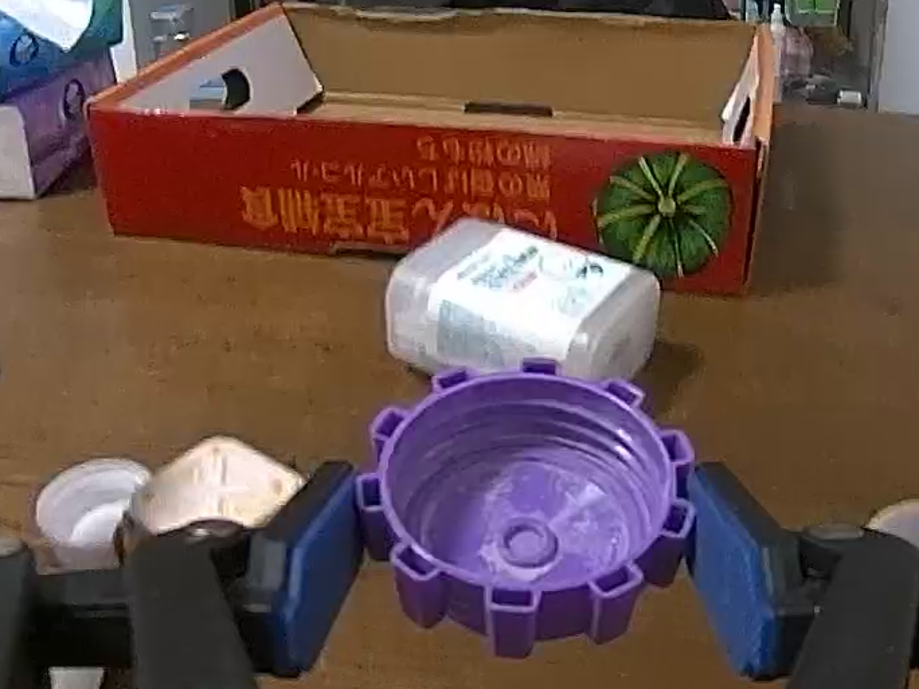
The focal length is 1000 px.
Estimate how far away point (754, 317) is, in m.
0.418
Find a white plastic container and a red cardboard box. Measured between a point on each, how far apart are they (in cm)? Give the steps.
White plastic container: at (489, 296), depth ≈ 35.1 cm
Red cardboard box: at (302, 125), depth ≈ 44.0 cm
Offset across the image ≈ 11.3 cm
Depth offset = 44.0 - 35.1 = 8.9 cm
Distance = sqrt(offset across the image^2 + depth offset^2) = sqrt(11.3^2 + 8.9^2) = 14.4 cm
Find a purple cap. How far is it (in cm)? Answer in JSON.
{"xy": [519, 501], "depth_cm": 15.0}
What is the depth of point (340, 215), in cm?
45.9
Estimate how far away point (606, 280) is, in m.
0.363
